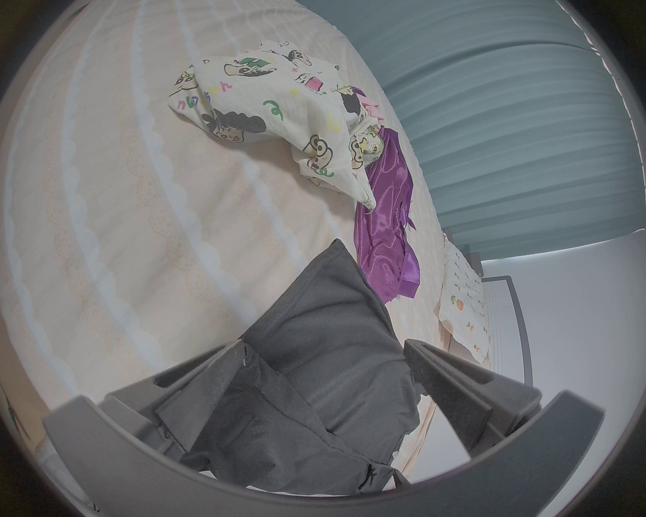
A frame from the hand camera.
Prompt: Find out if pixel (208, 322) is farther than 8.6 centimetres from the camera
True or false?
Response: True.

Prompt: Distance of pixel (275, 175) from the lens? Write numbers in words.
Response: Eighteen centimetres.

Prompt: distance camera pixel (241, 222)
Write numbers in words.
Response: Fifteen centimetres.

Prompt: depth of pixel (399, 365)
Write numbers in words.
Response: Thirty-one centimetres.

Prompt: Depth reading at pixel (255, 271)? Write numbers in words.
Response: Fifteen centimetres.

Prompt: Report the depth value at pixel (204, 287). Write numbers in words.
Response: Twelve centimetres.

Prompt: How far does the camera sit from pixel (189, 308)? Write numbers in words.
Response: Eleven centimetres.

